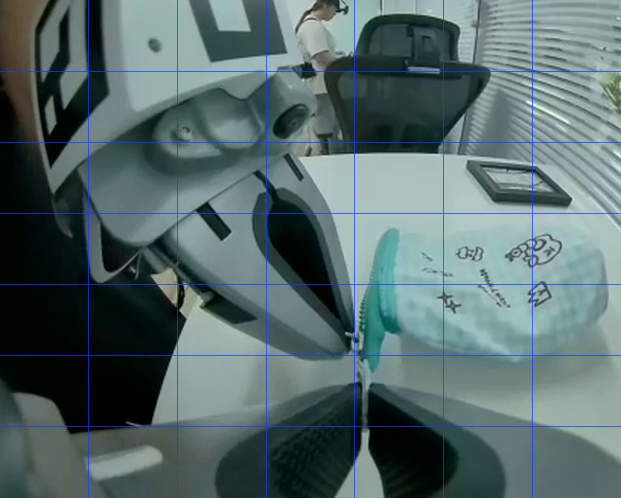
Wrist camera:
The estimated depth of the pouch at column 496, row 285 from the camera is 0.134 meters.
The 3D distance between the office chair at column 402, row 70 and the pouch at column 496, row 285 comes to 0.722 meters.
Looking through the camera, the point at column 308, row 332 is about 0.116 meters away.
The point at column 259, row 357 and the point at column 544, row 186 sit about 0.501 meters from each other.
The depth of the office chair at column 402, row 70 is 0.567 meters.
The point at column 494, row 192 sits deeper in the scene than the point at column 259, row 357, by 0.091 meters.
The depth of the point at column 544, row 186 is 0.274 meters.
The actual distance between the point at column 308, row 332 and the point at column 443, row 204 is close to 0.276 meters.
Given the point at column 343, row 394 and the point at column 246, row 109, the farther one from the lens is the point at column 246, row 109.
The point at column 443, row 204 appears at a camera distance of 0.288 meters.
